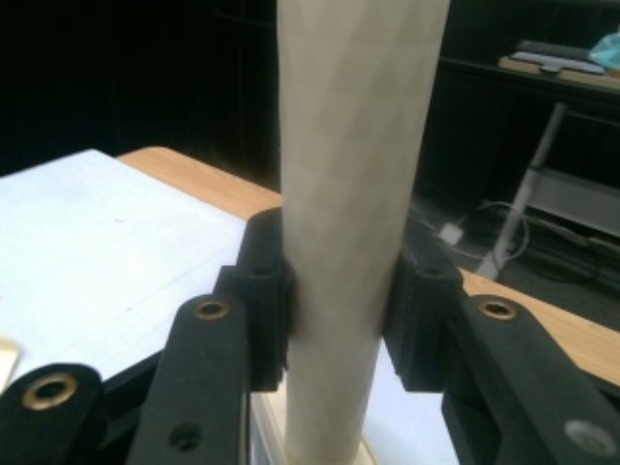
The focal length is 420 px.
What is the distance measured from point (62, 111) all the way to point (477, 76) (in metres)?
1.04

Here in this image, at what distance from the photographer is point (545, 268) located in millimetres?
1647

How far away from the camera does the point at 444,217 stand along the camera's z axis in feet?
5.71

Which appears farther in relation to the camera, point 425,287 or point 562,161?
point 562,161

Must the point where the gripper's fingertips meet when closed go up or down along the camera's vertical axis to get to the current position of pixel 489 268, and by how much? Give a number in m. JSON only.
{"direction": "down", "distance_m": 0.124}

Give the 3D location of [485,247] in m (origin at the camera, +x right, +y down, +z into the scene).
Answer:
(0.669, 0.056, 1.629)

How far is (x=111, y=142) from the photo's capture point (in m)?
1.26

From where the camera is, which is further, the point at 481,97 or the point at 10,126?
the point at 481,97

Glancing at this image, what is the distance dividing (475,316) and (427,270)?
0.01 m

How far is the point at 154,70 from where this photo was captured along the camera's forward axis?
131.9 cm

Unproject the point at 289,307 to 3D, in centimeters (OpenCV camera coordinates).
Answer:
(-0.5, 1.6, 9.2)

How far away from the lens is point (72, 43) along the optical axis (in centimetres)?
106.7

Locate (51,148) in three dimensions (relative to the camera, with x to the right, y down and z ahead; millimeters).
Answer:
(-697, -227, 1103)

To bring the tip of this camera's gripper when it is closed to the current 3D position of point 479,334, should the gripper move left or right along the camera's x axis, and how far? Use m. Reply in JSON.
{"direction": "right", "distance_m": 0.022}

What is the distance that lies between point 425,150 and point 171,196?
148.7 centimetres

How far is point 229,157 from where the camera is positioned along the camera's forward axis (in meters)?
1.56

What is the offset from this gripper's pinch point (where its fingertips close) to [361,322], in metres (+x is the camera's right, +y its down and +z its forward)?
(0.006, 0.010, -0.024)

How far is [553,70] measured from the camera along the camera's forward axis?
930mm

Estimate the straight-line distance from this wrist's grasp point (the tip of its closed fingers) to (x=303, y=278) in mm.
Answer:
29

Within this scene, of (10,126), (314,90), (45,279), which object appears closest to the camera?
(314,90)

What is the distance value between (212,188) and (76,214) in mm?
156

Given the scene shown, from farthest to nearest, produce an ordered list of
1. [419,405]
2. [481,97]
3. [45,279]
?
[481,97]
[45,279]
[419,405]

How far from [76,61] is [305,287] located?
1272 mm

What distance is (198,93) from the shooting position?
1438 mm

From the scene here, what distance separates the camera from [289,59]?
0.07 meters

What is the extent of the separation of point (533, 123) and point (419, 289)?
1.54m

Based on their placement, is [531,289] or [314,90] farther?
[531,289]
